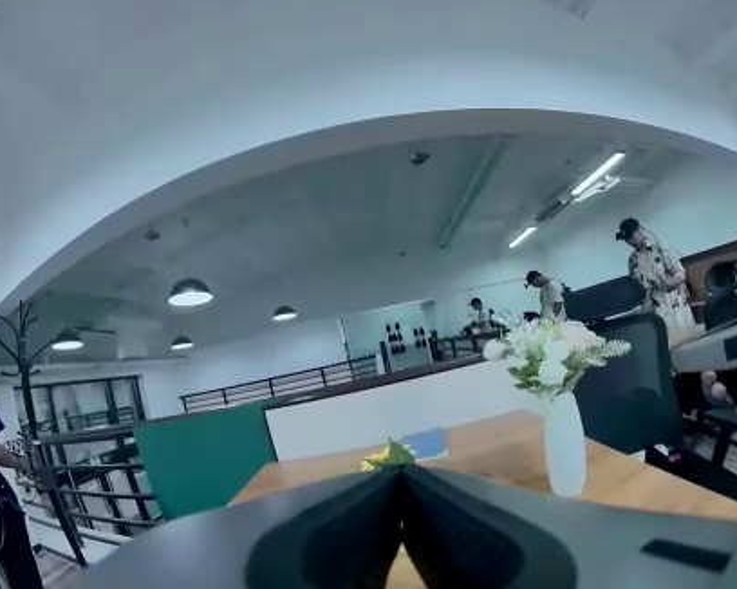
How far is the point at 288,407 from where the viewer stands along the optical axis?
925 mm

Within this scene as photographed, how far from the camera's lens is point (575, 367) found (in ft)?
1.246

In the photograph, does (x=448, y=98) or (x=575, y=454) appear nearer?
(x=575, y=454)

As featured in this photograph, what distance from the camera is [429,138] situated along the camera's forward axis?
1345 millimetres

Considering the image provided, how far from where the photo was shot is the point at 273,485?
69.6cm

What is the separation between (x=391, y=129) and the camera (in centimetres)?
126.3

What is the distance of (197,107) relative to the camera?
1.342m

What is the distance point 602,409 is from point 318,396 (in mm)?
1053

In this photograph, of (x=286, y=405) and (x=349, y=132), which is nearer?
(x=286, y=405)

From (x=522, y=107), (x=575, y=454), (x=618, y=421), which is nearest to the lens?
(x=575, y=454)

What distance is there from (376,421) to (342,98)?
1.490 m

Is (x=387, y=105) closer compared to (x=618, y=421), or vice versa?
(x=618, y=421)

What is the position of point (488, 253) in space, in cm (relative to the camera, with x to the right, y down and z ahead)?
(234.0, -84.1, 505.6)

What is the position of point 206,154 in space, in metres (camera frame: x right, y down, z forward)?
(-0.822, -0.723, 1.243)

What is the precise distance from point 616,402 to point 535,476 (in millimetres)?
615

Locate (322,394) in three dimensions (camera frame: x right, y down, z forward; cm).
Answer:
(-17.2, 36.1, 94.4)

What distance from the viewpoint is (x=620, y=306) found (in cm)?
79.7

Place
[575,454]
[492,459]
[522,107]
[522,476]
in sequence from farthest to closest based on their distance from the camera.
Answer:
[522,107] → [492,459] → [522,476] → [575,454]

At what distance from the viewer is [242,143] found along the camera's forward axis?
48.52 inches

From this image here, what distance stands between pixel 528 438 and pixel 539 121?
5.245 ft

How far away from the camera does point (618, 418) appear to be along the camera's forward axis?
2.255 feet

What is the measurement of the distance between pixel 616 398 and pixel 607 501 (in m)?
0.673

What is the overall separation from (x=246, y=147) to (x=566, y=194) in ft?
14.997
